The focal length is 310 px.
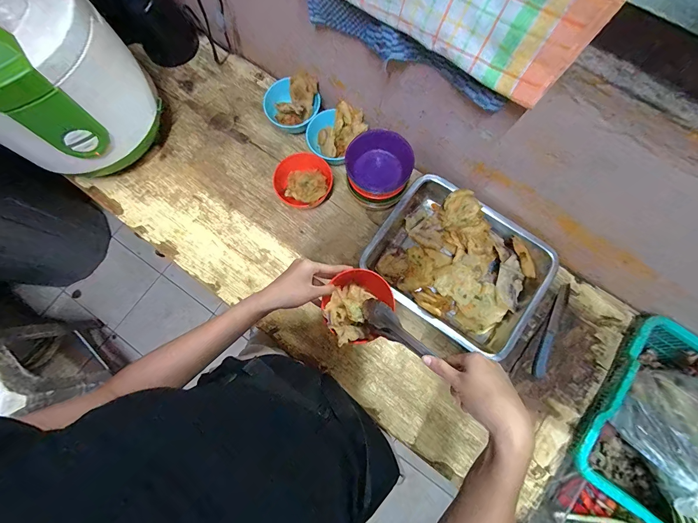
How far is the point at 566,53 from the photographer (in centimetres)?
31.2

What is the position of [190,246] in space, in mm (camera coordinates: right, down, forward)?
(-309, -30, 612)

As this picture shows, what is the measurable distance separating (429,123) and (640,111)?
0.273 meters

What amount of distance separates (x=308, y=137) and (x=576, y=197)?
1.533 feet

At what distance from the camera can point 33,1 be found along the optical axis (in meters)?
0.423

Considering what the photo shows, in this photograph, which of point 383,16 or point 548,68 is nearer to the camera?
point 548,68

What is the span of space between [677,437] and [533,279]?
305 mm

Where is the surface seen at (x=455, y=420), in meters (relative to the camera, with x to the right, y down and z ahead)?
(0.184, 0.276, 0.543)

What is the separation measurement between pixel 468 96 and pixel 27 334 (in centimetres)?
133.8

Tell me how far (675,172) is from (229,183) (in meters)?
0.669

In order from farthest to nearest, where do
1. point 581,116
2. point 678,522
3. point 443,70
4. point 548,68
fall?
point 678,522
point 443,70
point 581,116
point 548,68

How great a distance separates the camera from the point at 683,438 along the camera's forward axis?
1.578ft

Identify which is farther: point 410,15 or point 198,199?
point 198,199

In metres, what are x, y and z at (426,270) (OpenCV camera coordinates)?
(0.138, 0.017, 0.561)

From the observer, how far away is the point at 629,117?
32.7cm

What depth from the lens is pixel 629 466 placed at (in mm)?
560

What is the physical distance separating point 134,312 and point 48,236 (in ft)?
1.301

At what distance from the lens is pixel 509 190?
528 millimetres

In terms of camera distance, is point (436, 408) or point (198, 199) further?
point (198, 199)

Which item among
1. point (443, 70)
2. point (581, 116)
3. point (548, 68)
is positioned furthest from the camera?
point (443, 70)

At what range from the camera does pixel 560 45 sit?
1.019ft

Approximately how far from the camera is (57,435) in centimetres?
21.6

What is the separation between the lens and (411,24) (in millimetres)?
362
